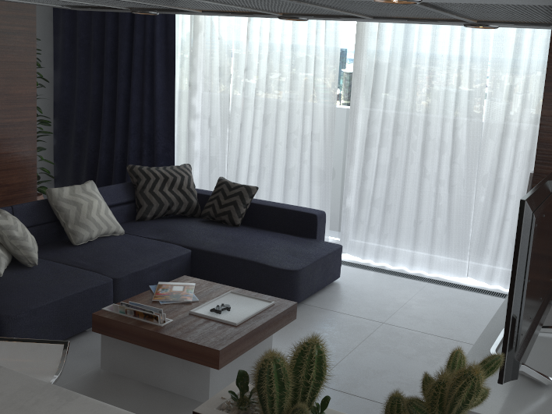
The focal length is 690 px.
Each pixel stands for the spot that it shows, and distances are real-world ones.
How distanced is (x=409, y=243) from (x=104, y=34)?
3.77 metres

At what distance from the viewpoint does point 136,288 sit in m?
4.59

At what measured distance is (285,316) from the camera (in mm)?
3890

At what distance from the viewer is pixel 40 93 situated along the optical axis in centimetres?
736

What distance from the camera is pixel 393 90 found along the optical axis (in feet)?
18.7

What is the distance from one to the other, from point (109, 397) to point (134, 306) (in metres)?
0.46

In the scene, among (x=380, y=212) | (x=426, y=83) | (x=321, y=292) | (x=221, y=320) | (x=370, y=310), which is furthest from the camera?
(x=380, y=212)

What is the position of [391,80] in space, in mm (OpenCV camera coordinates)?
(959, -1054, 5672)

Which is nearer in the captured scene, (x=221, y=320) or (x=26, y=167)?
(x=221, y=320)

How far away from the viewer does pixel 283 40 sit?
6137 millimetres

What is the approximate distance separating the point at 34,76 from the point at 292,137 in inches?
90.0

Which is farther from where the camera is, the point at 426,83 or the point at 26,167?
the point at 26,167

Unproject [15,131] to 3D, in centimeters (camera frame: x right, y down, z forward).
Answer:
(-219, -64, 587)

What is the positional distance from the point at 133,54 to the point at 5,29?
4.80ft

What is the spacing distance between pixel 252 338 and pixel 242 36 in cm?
358

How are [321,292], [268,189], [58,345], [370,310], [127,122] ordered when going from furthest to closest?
1. [127,122]
2. [268,189]
3. [321,292]
4. [370,310]
5. [58,345]

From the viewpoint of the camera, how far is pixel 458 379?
4.06 ft

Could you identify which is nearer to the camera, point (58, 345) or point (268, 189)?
point (58, 345)

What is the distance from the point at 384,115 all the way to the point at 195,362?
308 cm

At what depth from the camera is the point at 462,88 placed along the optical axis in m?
5.38

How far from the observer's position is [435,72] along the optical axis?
5.45 metres

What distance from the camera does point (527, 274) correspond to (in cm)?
250

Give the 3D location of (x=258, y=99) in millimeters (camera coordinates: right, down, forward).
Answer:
(-162, -1001, 6381)
